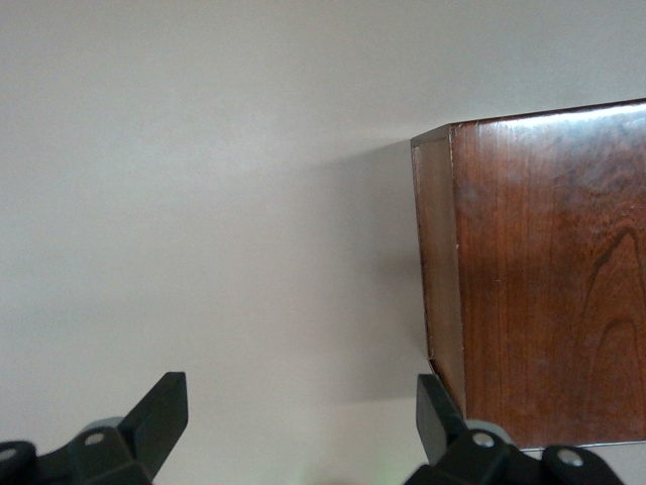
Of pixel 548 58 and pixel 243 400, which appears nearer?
pixel 548 58

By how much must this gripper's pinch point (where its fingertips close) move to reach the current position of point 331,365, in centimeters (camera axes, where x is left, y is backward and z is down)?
(-1.9, -47.0, 13.0)

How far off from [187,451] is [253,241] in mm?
395

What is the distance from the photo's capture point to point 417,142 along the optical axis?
52.4 cm

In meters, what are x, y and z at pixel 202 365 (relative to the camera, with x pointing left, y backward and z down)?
(0.205, -0.646, 0.196)

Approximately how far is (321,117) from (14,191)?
49.2 centimetres

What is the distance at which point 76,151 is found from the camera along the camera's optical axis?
1.935ft

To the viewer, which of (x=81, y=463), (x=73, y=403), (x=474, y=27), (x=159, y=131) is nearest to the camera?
(x=81, y=463)

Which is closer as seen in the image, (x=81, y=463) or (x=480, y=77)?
(x=81, y=463)

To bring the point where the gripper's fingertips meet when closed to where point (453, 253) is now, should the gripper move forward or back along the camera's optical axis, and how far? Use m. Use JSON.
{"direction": "forward", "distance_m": 0.226}

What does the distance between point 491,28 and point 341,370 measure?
548 millimetres

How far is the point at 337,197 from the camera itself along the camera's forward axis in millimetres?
584

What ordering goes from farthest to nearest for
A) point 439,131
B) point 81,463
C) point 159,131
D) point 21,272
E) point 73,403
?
1. point 73,403
2. point 21,272
3. point 159,131
4. point 439,131
5. point 81,463

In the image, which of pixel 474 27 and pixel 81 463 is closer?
pixel 81 463

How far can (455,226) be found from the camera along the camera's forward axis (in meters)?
0.373

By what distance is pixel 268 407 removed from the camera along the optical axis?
655 mm

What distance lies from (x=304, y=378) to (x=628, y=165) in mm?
514

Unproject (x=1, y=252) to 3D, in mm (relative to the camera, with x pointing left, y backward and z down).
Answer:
(524, -626, 8)

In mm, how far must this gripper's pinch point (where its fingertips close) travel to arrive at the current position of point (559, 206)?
318

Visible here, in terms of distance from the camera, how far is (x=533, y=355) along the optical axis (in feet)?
1.284

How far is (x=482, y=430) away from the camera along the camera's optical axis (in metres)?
0.118

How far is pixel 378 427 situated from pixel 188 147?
54.2 centimetres

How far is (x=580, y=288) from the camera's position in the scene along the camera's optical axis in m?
0.376

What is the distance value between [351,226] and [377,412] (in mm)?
314

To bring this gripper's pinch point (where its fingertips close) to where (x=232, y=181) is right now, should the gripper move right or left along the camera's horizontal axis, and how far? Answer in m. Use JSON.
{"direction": "left", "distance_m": 0.130}

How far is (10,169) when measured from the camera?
60.0 centimetres

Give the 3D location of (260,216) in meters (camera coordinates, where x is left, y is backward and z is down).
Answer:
(0.099, -0.595, -0.046)
